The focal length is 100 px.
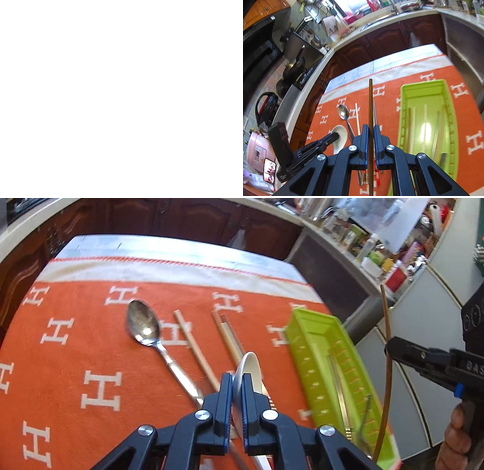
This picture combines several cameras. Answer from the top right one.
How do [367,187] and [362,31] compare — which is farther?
[362,31]

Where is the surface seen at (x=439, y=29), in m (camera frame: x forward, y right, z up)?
(0.567, 0.669, 0.648)

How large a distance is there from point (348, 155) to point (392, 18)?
0.959 metres

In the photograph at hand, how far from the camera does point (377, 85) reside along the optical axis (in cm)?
37.2

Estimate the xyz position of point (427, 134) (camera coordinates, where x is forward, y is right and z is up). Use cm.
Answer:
(18.3, 14.3, -8.0)

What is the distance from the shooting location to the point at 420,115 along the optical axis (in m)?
0.218

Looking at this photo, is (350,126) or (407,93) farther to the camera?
(350,126)

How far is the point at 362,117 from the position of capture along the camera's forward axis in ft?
1.057

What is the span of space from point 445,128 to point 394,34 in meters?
0.870

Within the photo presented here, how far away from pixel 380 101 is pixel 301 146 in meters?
0.536

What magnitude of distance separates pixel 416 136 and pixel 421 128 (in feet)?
0.076

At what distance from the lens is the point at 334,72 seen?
2.975ft

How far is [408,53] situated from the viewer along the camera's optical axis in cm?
40.5

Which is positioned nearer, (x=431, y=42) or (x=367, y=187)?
(x=367, y=187)

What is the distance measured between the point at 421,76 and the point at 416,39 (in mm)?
707

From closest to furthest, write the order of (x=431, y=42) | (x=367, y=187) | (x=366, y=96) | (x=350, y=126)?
(x=367, y=187) → (x=350, y=126) → (x=366, y=96) → (x=431, y=42)

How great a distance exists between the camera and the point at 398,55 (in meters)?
0.432

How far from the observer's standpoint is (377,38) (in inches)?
31.83

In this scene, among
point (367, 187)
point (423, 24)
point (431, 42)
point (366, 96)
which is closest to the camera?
point (367, 187)

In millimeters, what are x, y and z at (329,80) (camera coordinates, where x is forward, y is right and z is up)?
(831, -292, 153)

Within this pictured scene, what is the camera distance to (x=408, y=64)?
14.01 inches

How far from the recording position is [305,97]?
0.576 meters

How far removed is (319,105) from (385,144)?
1.737 ft
